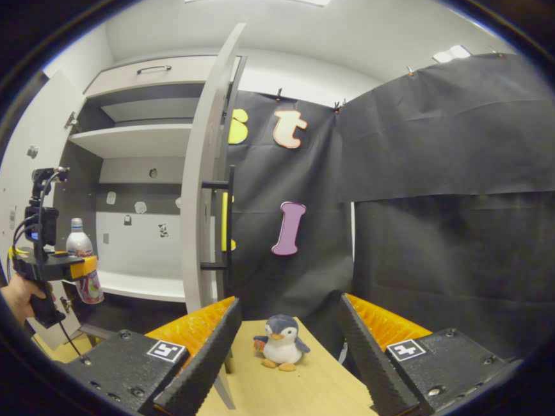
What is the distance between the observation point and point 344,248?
1061 mm

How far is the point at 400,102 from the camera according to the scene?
695 mm

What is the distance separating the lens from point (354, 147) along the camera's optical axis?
97.4 cm

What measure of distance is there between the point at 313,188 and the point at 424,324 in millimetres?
948

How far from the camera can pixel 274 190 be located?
3.330 feet

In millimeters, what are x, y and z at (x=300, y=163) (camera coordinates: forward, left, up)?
(1053, -120, 268)

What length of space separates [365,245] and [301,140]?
28.20 inches

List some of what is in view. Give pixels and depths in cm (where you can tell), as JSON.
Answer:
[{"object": "black bar handle", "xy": [228, 220]}, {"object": "table", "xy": [285, 400]}, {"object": "open cabinet", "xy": [132, 176], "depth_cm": 56.4}]

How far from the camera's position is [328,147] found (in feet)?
3.60

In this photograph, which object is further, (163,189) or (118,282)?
(163,189)

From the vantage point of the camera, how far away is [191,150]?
6.84 inches

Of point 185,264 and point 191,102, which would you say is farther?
point 191,102

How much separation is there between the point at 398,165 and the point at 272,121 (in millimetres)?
702

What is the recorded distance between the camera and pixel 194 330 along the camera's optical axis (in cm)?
9.1

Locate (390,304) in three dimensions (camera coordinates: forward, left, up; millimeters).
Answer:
(741, -520, -506)

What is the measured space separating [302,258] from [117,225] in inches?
34.65

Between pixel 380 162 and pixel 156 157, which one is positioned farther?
pixel 380 162

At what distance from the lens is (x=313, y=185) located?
1.07m
